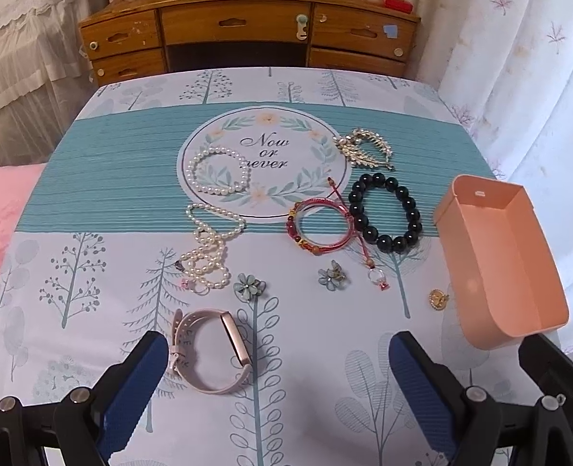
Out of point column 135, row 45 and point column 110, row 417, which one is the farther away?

point column 135, row 45

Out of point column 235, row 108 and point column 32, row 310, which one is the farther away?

point column 235, row 108

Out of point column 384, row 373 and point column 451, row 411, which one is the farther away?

point column 384, row 373

